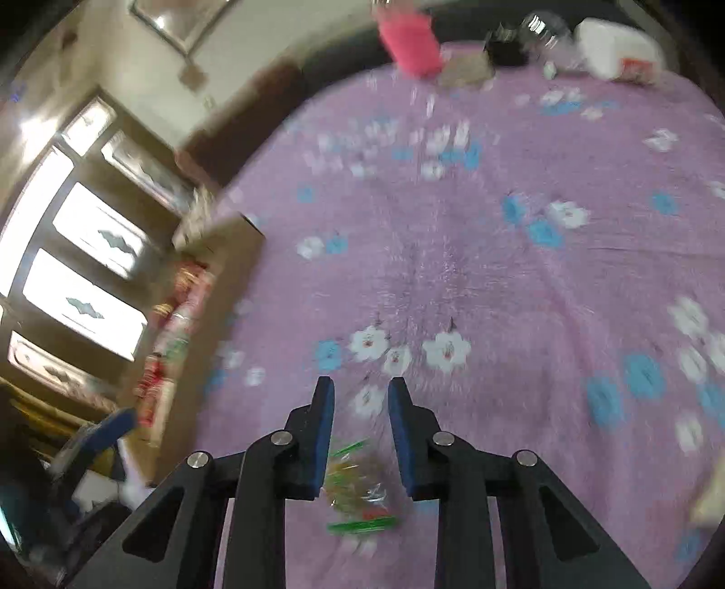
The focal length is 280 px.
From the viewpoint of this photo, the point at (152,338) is 34 cm away.
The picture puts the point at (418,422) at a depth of 9 cm.
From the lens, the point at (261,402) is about 19 cm away.
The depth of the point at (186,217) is 213 cm.
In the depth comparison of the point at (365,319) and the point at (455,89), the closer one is the point at (365,319).
